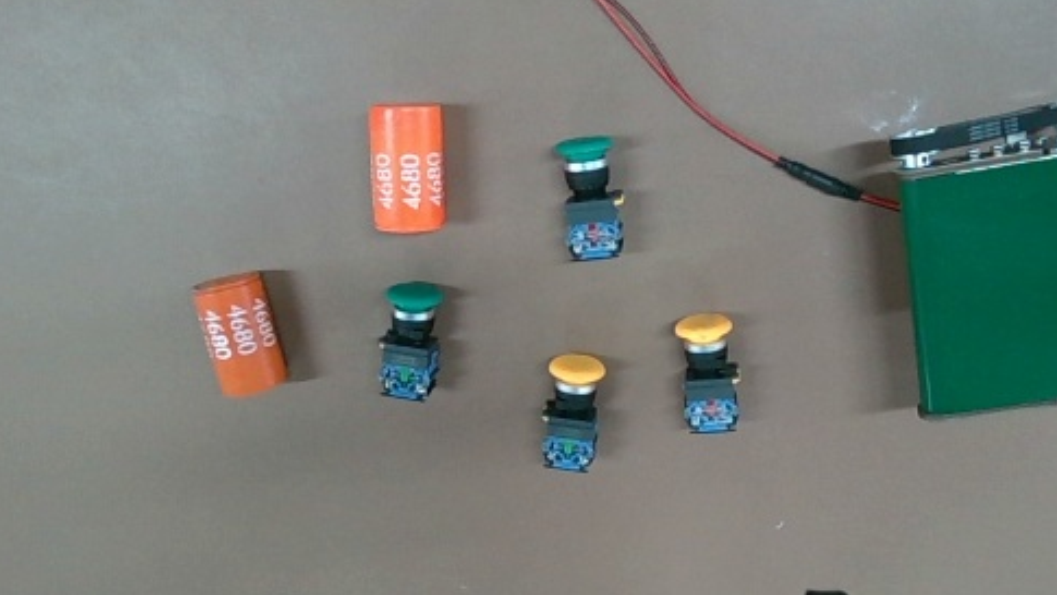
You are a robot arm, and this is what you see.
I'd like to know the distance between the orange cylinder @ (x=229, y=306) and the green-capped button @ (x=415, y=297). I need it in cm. It comes to 12.6cm.
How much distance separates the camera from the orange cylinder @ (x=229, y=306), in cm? Around 57.4cm.
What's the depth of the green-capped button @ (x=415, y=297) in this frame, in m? Its depth is about 0.578m.
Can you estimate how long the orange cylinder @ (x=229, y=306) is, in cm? Best guess, 8.1cm.
